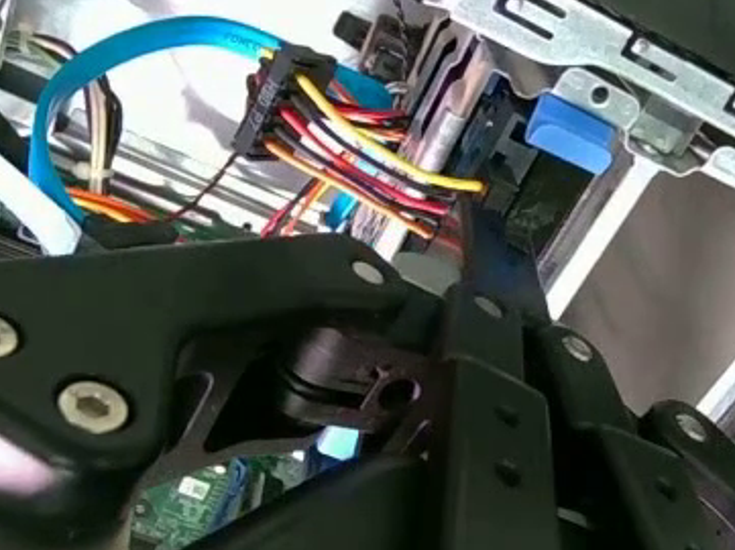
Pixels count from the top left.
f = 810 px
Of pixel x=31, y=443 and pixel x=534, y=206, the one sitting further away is pixel x=534, y=206.
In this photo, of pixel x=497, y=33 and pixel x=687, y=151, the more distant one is pixel x=687, y=151.
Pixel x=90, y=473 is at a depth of 2.7 inches.
